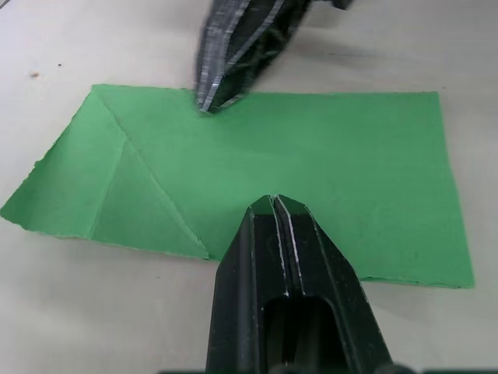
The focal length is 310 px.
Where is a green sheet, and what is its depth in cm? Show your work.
Location: (144, 173)
Edge pixels: (41, 161), (455, 190)
Size in pixels = √((455 - 41)² + (190 - 161)²) = 415 px
Real size ≈ 15.1 cm
Distance = focal length · real size / size in pixels = 310 · 15.1 / 415 = 11.3 cm
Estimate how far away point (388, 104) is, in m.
0.117
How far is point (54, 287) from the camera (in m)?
0.099
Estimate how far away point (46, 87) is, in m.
0.147
